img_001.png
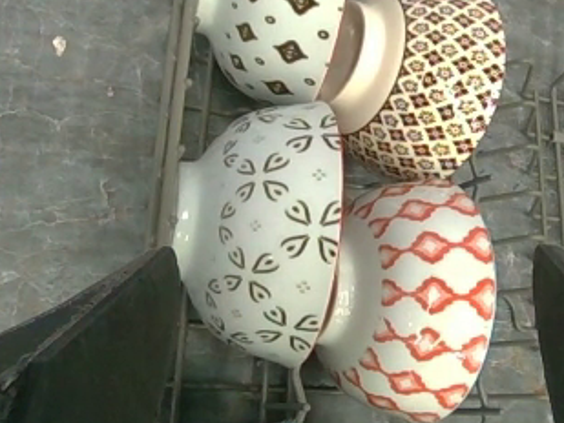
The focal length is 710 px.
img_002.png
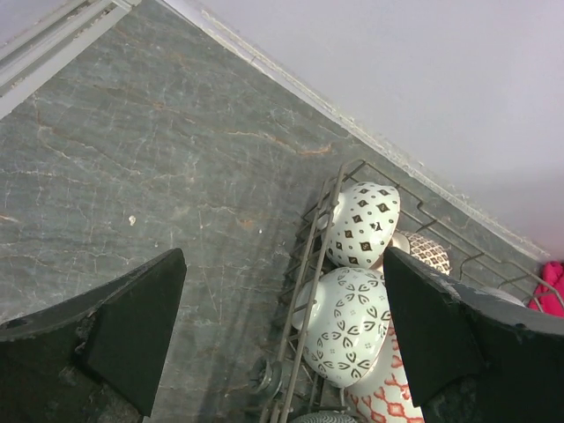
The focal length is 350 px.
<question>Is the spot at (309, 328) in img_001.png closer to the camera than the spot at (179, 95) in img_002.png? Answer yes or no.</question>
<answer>Yes.</answer>
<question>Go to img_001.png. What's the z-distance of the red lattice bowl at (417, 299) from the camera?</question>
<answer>Around 28.7 cm.</answer>
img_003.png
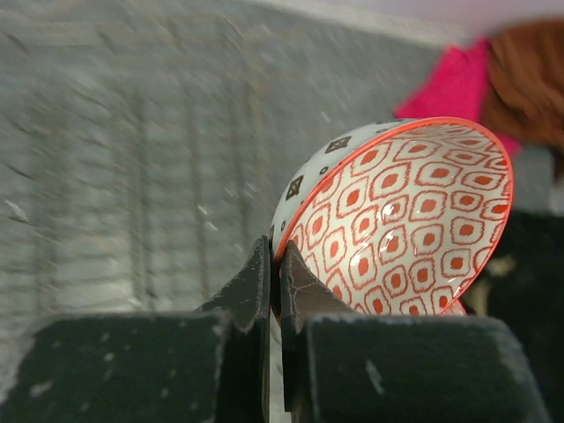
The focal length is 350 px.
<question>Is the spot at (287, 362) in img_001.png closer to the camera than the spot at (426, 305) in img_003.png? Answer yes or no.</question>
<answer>No.</answer>
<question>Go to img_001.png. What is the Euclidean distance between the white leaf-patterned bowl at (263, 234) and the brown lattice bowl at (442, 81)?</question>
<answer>Around 11.7 cm.</answer>
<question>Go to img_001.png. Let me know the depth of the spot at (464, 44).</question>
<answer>Around 32.0 cm.</answer>
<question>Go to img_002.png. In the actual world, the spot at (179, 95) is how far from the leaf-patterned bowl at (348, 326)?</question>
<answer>Around 34.8 cm.</answer>
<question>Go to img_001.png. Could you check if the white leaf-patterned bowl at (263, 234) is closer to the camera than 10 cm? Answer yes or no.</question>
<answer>No.</answer>
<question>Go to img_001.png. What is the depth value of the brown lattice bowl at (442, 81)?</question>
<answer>Around 31.8 cm.</answer>
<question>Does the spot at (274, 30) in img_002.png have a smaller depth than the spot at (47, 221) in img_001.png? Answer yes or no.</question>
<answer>No.</answer>
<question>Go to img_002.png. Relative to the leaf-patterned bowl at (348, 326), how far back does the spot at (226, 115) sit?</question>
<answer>Around 18.4 cm.</answer>
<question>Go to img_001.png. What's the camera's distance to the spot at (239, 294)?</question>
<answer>Around 27.4 cm.</answer>
